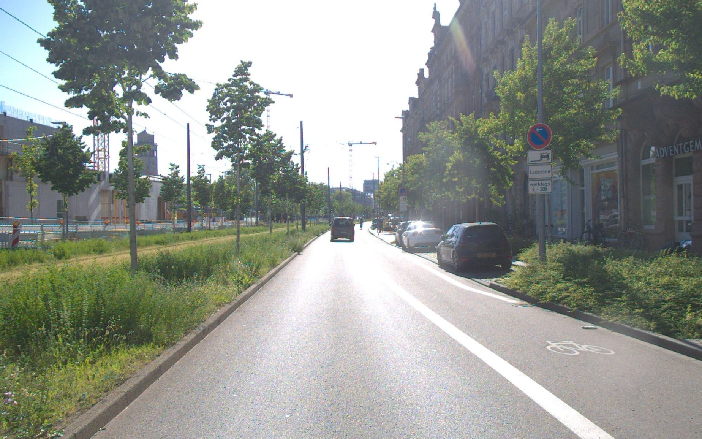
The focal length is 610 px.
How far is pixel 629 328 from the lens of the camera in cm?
883

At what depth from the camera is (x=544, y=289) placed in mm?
12039

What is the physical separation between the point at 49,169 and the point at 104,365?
82.8 ft

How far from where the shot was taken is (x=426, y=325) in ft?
30.4

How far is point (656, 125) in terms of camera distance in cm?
2128

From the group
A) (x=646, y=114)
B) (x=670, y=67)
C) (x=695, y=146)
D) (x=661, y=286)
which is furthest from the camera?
(x=646, y=114)

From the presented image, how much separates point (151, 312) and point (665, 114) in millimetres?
17273

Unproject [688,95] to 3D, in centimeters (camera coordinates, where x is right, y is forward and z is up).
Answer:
(554, 1005, 195)

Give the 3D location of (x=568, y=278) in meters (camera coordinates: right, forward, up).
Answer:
(4.20, 11.86, -1.08)

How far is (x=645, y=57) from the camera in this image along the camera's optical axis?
34.4 ft

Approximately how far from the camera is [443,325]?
9.24 m

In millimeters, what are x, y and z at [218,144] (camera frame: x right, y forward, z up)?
(-4145, 19207, 2240)

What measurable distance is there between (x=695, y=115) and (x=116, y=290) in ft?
59.2

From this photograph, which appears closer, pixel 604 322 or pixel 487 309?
pixel 604 322

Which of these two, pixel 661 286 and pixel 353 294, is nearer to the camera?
pixel 661 286

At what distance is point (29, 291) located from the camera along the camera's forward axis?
768cm

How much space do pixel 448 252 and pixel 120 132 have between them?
1316 centimetres

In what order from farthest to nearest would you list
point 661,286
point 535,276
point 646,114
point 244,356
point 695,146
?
point 646,114
point 695,146
point 535,276
point 661,286
point 244,356

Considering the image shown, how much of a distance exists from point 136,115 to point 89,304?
334 centimetres

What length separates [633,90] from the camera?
68.8ft

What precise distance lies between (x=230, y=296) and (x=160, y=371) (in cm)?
518

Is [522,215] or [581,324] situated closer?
[581,324]

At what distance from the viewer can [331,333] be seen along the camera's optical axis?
27.8ft
